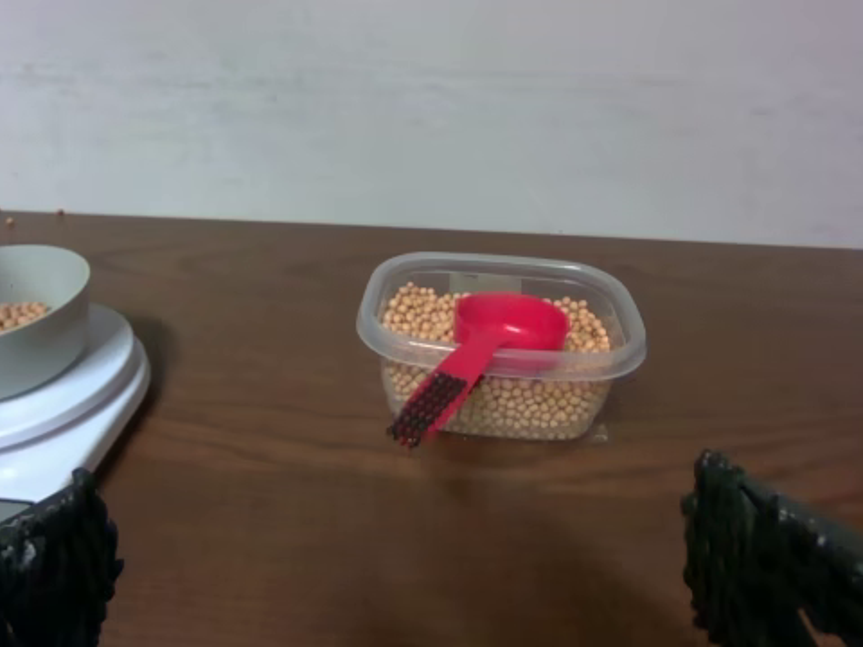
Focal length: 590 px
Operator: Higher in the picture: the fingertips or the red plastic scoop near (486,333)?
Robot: The red plastic scoop near (486,333).
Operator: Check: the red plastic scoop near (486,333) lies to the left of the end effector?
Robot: No.
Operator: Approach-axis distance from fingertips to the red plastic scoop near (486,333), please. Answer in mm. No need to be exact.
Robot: 199 mm.
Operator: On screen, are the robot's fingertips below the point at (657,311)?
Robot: Yes.
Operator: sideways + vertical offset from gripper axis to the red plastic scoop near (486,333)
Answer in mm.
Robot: Right by 50 mm and down by 60 mm.
